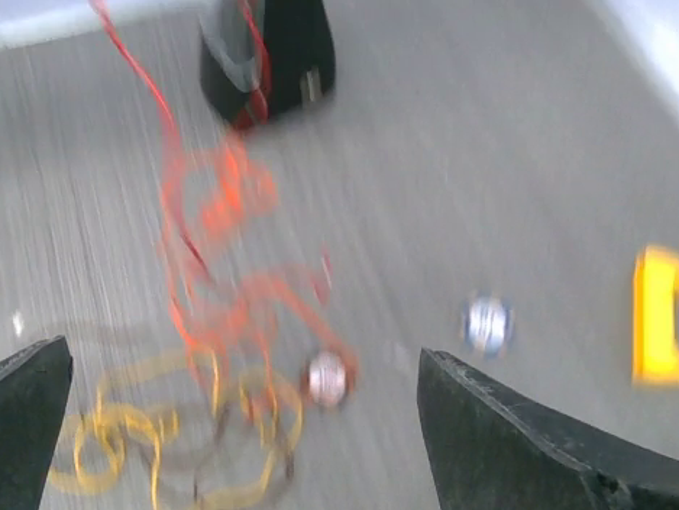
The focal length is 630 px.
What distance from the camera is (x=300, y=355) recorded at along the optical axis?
46.6 cm

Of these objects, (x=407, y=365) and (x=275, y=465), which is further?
(x=407, y=365)

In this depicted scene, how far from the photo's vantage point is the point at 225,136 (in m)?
0.561

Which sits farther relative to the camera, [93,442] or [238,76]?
[238,76]

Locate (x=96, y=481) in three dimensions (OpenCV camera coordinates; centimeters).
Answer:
(-16.8, 15.7, 40.6)

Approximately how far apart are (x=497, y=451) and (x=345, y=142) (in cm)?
48.1

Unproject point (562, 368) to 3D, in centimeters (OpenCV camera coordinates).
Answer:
(16.1, 8.4, 48.0)

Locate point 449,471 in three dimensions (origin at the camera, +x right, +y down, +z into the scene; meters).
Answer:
(0.022, 0.044, 0.128)

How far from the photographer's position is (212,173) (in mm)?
540

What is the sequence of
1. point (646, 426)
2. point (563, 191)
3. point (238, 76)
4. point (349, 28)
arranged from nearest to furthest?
1. point (646, 426)
2. point (238, 76)
3. point (563, 191)
4. point (349, 28)

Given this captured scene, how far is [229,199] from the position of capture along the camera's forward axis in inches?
20.82

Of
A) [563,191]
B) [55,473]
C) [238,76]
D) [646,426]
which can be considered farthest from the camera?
[563,191]

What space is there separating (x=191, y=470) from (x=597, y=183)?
1.339ft

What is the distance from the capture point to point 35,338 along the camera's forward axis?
451mm

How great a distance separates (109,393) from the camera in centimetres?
43.7

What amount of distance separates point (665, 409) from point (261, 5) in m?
0.412

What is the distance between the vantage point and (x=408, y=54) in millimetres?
626

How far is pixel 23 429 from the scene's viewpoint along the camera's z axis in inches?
4.45

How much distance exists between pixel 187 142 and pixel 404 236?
0.209 m

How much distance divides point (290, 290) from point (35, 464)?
1.222ft

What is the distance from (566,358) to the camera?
1.590 feet

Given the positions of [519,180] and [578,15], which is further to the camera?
[578,15]

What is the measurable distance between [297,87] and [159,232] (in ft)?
0.571
